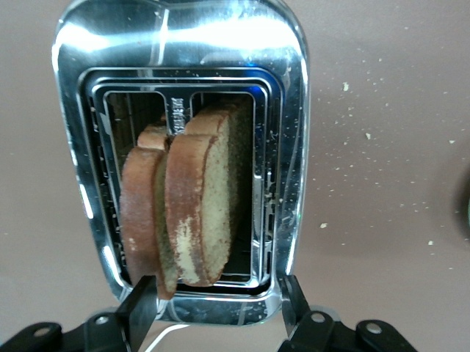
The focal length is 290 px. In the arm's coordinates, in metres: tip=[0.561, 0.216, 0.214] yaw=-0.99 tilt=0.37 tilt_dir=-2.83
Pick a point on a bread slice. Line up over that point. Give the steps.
Bread slice: at (209, 165)
Spot straight below the gripper: (222, 269)
Gap right in the image ~ -0.003 m
Gap up in the image ~ 0.072 m
Image right, in the arm's axes = (cos(yaw), sin(yaw)) = (cos(-0.99), sin(-0.99)) = (0.549, -0.836)
Image up, in the arm's axes = (-sin(yaw), cos(yaw)) = (0.836, 0.549)
Move = gap right * image right + gap up * image up = -0.003 * (0.549, -0.836) + 0.072 * (0.836, 0.549) = (0.059, 0.042) m
Goal = tip + move = (0.561, 0.216) + (0.059, 0.042) = (0.620, 0.258) m
Length of the move = sqrt(0.059**2 + 0.042**2) = 0.072 m
Lined up to begin with (within 0.02 m)? 0.072 >= 0.02, so no
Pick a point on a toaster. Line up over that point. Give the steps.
Toaster: at (134, 61)
Spot straight below the gripper: (222, 269)
Gap right in the image ~ -0.047 m
Gap up in the image ~ 0.119 m
Image right, in the arm's axes = (cos(yaw), sin(yaw)) = (cos(-0.99), sin(-0.99)) = (0.549, -0.836)
Image up, in the arm's axes = (-sin(yaw), cos(yaw)) = (0.836, 0.549)
Move = gap right * image right + gap up * image up = -0.047 * (0.549, -0.836) + 0.119 * (0.836, 0.549) = (0.074, 0.105) m
Goal = tip + move = (0.561, 0.216) + (0.074, 0.105) = (0.635, 0.321) m
Length of the move = sqrt(0.074**2 + 0.105**2) = 0.128 m
Lined up to begin with (within 0.02 m)? 0.128 >= 0.02, so no
